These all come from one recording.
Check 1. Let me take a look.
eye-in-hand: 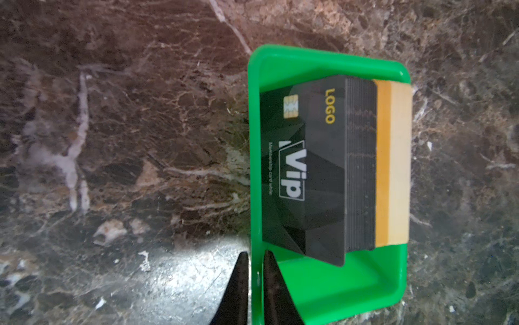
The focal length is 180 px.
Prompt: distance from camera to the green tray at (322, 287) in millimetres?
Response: 112 mm.

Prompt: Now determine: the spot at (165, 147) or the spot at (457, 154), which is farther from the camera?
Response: The spot at (457, 154).

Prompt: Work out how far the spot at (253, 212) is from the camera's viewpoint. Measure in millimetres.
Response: 86 mm.

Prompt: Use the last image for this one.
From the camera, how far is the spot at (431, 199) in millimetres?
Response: 168 mm.

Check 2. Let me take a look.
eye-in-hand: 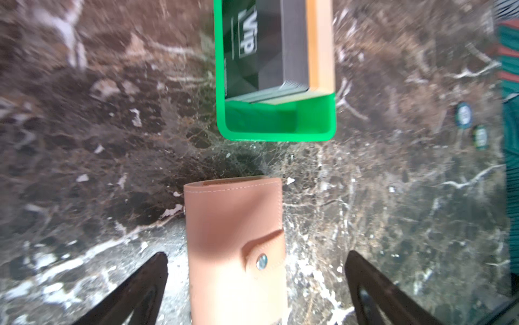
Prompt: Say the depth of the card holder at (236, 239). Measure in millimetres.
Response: 126 mm.

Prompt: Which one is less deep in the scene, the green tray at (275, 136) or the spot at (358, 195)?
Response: The green tray at (275, 136).

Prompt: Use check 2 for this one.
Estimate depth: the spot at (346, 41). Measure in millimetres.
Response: 207 mm.

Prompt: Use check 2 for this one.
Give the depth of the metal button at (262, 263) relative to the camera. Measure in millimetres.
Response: 129 mm.

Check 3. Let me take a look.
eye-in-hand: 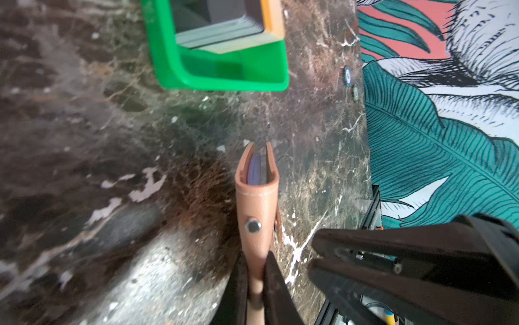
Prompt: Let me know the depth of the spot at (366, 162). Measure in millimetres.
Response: 491 mm.

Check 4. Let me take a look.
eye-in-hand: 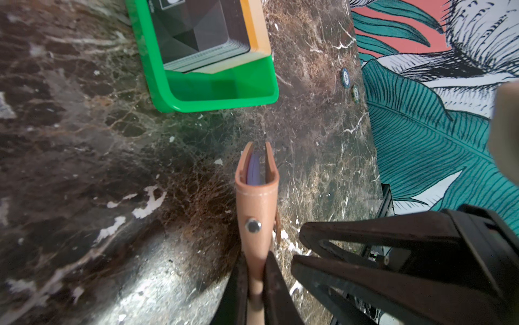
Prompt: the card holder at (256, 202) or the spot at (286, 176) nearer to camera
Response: The card holder at (256, 202).

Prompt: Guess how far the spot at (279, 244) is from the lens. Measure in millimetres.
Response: 196 mm.

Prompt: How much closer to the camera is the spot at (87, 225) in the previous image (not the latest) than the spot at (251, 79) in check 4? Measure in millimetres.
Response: 72 mm.

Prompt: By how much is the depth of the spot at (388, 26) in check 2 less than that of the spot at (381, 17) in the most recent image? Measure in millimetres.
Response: 254 mm.

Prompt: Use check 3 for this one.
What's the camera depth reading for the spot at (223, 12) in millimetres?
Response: 99 mm.

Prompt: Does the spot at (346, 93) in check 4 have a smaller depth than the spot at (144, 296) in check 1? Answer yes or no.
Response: No.

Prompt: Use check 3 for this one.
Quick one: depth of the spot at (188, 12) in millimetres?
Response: 99 mm.

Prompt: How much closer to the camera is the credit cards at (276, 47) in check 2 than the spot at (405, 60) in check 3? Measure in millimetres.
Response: 355 mm.

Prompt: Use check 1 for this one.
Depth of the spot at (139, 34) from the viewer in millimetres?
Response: 105 mm.

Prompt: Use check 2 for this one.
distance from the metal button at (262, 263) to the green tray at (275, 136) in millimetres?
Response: 84 mm.

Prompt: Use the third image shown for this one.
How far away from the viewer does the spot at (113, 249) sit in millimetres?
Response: 95 mm.

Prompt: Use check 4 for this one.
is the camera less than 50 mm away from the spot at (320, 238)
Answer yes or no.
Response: No.

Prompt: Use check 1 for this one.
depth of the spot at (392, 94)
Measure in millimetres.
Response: 95 mm.

